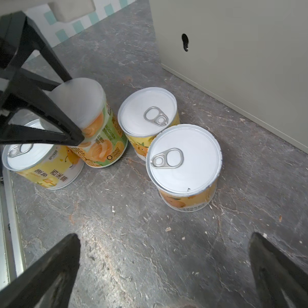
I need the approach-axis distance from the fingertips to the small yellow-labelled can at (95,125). 11.9 cm or so.
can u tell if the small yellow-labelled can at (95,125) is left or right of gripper The answer is left.
